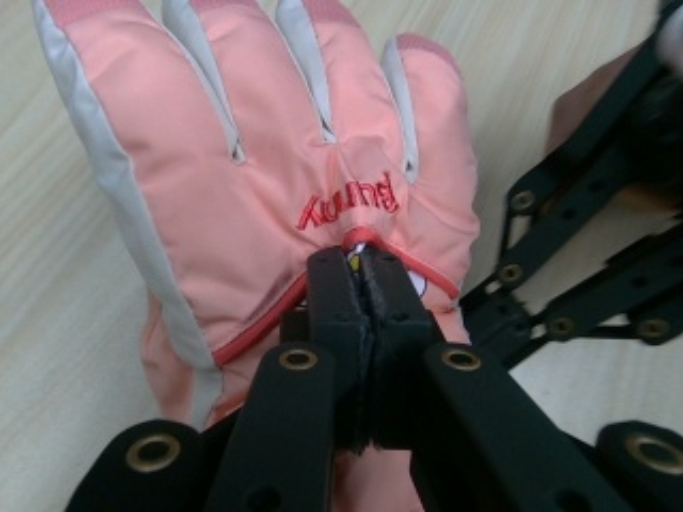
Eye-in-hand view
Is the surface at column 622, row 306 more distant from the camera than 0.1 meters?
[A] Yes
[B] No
A
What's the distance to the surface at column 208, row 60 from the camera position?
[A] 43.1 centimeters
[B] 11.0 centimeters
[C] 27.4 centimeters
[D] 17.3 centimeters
B
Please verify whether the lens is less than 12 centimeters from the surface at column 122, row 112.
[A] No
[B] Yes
B
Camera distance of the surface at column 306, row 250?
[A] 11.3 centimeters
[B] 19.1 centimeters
A
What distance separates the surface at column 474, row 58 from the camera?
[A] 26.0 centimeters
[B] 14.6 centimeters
A
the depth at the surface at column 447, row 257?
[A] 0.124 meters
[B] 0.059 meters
A
